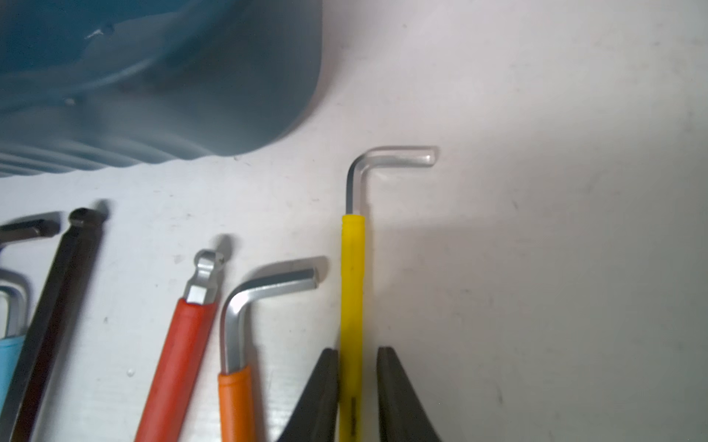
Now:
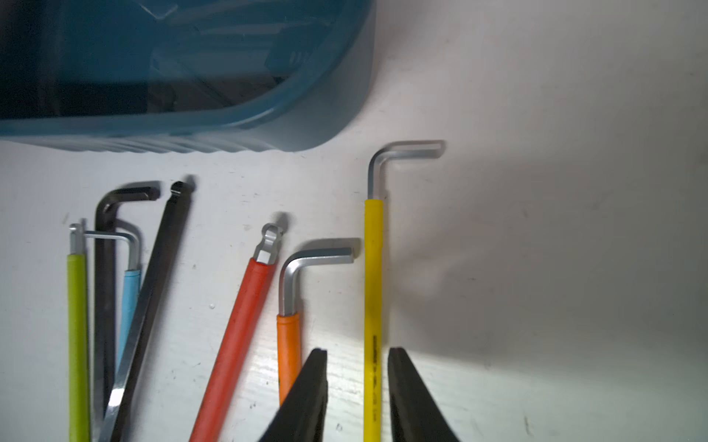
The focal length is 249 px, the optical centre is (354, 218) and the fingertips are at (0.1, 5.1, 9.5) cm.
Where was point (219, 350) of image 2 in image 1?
[137, 435]
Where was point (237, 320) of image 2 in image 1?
[161, 388]
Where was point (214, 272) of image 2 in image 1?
[133, 324]
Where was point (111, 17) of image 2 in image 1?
out of view
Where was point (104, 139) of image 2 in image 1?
out of view
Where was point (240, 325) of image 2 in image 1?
[166, 395]
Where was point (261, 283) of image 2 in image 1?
[195, 331]
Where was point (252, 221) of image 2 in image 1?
[185, 249]
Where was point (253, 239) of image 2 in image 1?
[186, 273]
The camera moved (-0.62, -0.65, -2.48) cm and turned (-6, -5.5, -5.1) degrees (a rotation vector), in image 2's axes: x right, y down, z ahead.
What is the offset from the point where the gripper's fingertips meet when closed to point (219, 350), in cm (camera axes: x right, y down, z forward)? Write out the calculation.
Same point in image 1: (137, 435)
Lens distortion: small
Without the rotation = (137, 435) rotated by (6, 5.5, 5.1) degrees = (175, 364)
Disparity in x = 175 - 219 = -44 px
Pixels from centre = 175 - 354 = -179 px
Depth = (focal length · move right - pixels from centre · move ahead) / disparity = (249 · (-0.62) - (-179) · (-2.48)) / (-44) = (-154.38 - 443.92) / (-44) = -598.3 / (-44) = 13.6 cm
Right of the camera ≈ -7.4 cm
Down from the camera ≈ 6.7 cm
Offset = (right, down, depth) - fingertips = (-7.4, 6.7, 13.6) - (0.1, 5.1, 9.5) = (-7.5, 1.6, 4.1) cm
Would closing now pinch that exact spot? no
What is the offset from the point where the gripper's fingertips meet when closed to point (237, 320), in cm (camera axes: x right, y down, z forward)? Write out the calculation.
Same point in image 1: (161, 388)
Lens distortion: small
Without the rotation = (161, 388) rotated by (6, 5.5, 5.1) degrees = (195, 329)
Disparity in x = 195 - 237 = -42 px
Pixels from centre = 195 - 354 = -159 px
Depth = (focal length · move right - pixels from centre · move ahead) / disparity = (249 · (-0.62) - (-159) · (-2.48)) / (-42) = (-154.38 - 394.32) / (-42) = -548.7 / (-42) = 13.1 cm
Right of the camera ≈ -6.1 cm
Down from the camera ≈ 5.0 cm
Offset = (right, down, depth) - fingertips = (-6.1, 5.0, 13.1) - (0.1, 5.1, 9.5) = (-6.2, -0.1, 3.6) cm
Would closing now pinch that exact spot? no
